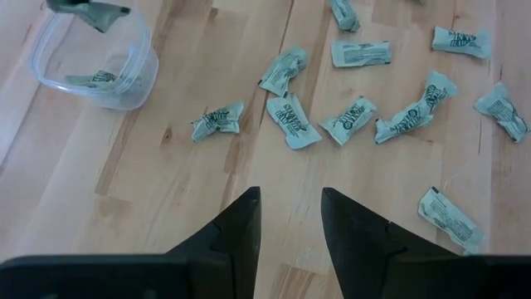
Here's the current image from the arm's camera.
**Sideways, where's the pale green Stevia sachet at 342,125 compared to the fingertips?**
0.058 m right, approximately.

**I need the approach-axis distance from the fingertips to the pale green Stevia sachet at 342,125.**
0.146 m along the approach axis.

